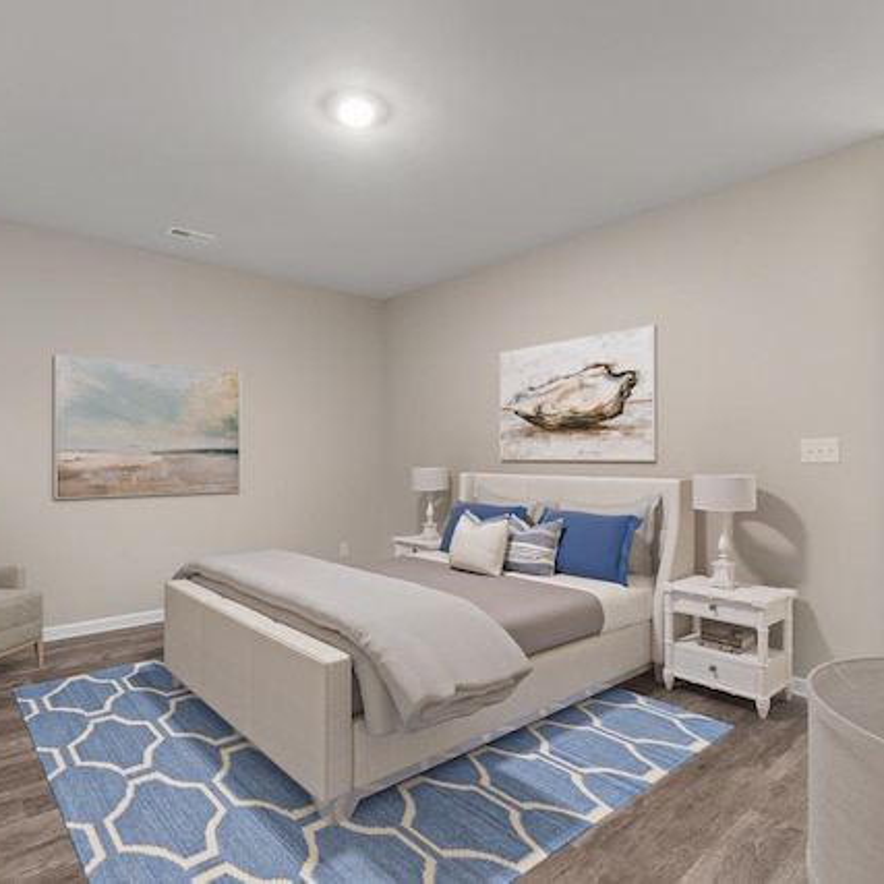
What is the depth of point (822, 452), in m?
3.19
